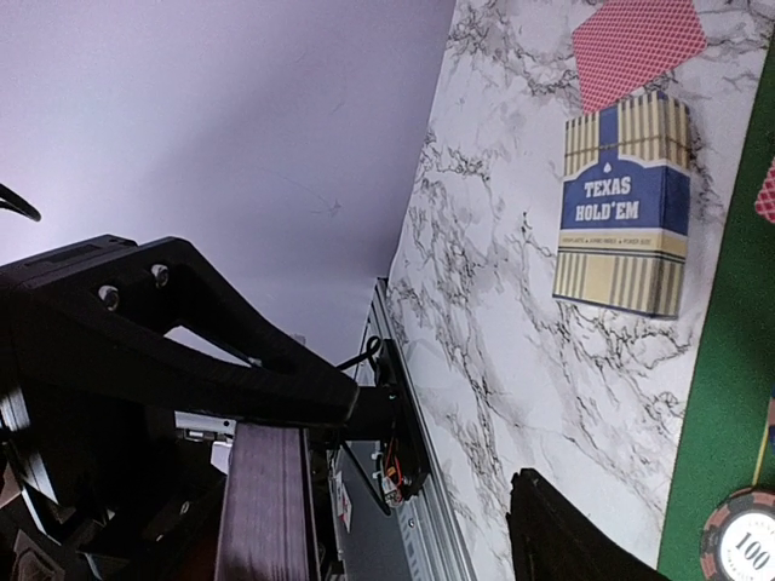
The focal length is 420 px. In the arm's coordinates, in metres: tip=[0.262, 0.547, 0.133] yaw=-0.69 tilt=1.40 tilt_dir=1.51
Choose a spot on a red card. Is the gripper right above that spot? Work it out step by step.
Red card: pixel (636, 49)
Going straight down, the gripper lands at: (678, 456)
Gap right in the picture: about 0.055 m, ignoring height (the point only appears left of the landing spot because of the viewpoint)
Gap up in the picture: about 0.175 m
Picture right, in the arm's axes = (cos(yaw), sin(yaw)) = (cos(-0.69), sin(-0.69)) = (0.771, -0.637)
Picture up, in the arm's axes = (-sin(yaw), cos(yaw)) = (0.637, 0.771)
Move = gap right * picture right + gap up * picture up = 0.055 * (0.771, -0.637) + 0.175 * (0.637, 0.771) = (0.154, 0.100) m
Goal = tip + move = (0.262, 0.547) + (0.154, 0.100) = (0.416, 0.647) m
Distance to move = sqrt(0.154^2 + 0.100^2) = 0.184 m
Lined up (within 0.02 m)? 0.184 >= 0.02, so no
